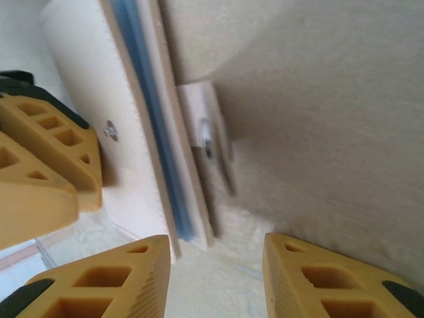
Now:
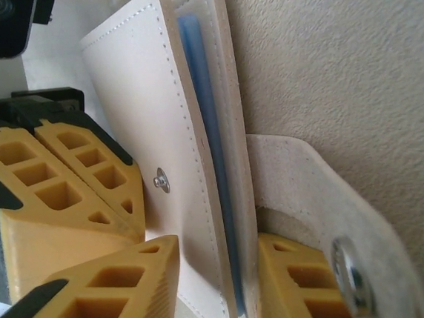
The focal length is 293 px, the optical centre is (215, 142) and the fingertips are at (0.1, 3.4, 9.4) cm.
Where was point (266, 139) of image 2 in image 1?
[190, 87]
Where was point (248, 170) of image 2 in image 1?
[179, 115]
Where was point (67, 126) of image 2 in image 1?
[25, 98]
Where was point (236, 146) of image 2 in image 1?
[166, 93]
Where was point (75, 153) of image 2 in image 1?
[36, 119]
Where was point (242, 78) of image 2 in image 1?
[171, 39]
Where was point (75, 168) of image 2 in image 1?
[37, 130]
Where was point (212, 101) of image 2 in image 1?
[147, 58]
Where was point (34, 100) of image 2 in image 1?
out of view
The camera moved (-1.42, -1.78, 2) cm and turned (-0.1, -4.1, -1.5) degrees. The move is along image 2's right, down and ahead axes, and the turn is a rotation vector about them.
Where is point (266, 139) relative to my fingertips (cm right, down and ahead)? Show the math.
In image 1: (190, 87)
Lens distortion: small
With the camera's turn undone = (190, 87) rotated by (0.1, 4.1, 1.5) degrees = (212, 86)
Parallax in x = 212 - 266 = -54 px
Pixels from centre = 212 - 215 = -3 px
Depth = (focal length * move right - pixels from centre * move ahead) / parallax = (293 * (-1.42) - (-3) * 2) / (-54) = (-416.06 - (-6)) / (-54) = -410.06 / (-54) = 7.6 cm
Right of the camera = (x - centre x) * depth / focal length = (266 - 215) * 7.6 / 293 = 1.3 cm
Down from the camera = (y - centre y) * depth / focal length = (139 - 142) * 7.6 / 293 = -0.1 cm
Offset = (right, down, depth) - fingertips = (1.3, -0.1, 7.6) - (0.1, 3.4, 9.4) = (1.2, -3.5, -1.8) cm
Would the fingertips close on that exact spot? no
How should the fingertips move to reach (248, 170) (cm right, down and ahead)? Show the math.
In image 1: (179, 115)
Lens distortion: small
With the camera's turn undone = (179, 115) rotated by (0.1, 4.1, 1.5) degrees = (201, 114)
Parallax in y = 114 - 170 = -56 px
Pixels from centre = 114 - 142 = -28 px
Depth = (focal length * move down - pixels from centre * move ahead) / parallax = (293 * (-1.78) - (-28) * 2) / (-56) = (-521.54 - (-56)) / (-56) = -465.54 / (-56) = 8.3 cm
Right of the camera = (x - centre x) * depth / focal length = (248 - 215) * 8.3 / 293 = 0.9 cm
Down from the camera = (y - centre y) * depth / focal length = (170 - 142) * 8.3 / 293 = 0.8 cm
Offset = (right, down, depth) - fingertips = (0.9, 0.8, 8.3) - (0.1, 3.4, 9.4) = (0.8, -2.6, -1.1) cm
Would the fingertips close on that exact spot? no
